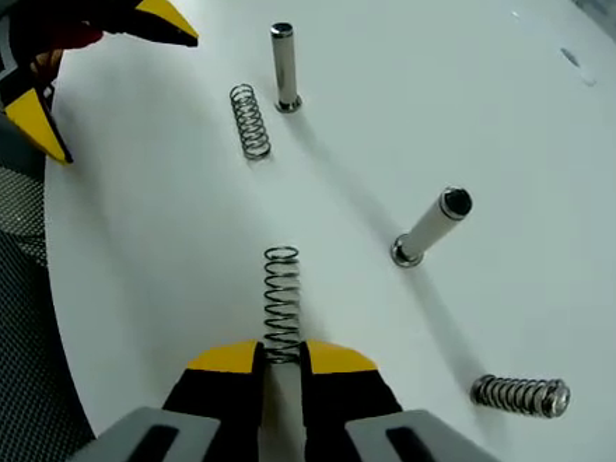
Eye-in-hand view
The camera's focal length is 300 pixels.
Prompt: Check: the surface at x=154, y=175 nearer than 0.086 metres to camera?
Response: no

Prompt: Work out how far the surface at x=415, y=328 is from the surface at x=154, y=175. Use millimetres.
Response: around 165 millimetres

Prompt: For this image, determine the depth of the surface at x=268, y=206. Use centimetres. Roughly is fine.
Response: around 15 centimetres

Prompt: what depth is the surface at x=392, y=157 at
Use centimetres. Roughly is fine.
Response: around 16 centimetres

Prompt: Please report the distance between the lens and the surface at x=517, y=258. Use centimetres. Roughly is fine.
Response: around 14 centimetres

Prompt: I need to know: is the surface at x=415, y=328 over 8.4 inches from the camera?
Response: no

